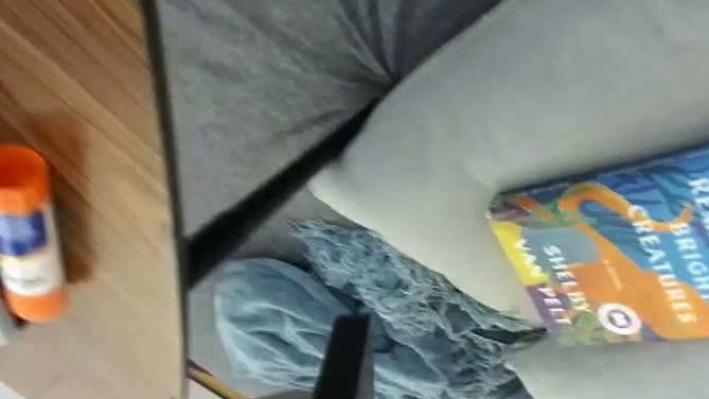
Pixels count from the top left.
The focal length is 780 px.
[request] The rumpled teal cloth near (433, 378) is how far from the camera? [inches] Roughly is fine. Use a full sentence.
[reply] Relative to the camera, the rumpled teal cloth near (433, 378) sits at a depth of 39 inches.
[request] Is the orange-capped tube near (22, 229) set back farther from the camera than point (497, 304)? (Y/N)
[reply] N
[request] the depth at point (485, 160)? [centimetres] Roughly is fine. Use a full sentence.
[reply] Point (485, 160) sits 66 centimetres from the camera.
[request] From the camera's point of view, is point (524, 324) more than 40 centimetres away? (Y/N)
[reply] Y
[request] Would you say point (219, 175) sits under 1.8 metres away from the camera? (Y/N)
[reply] Y
